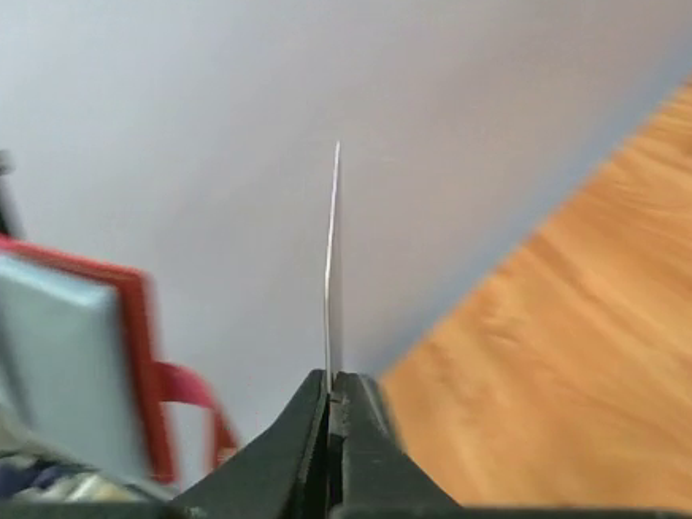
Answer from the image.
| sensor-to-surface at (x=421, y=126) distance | 0.779 m. |
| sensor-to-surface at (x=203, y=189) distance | 0.771 m. |
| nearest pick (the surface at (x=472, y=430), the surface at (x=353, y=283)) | The surface at (x=472, y=430). |
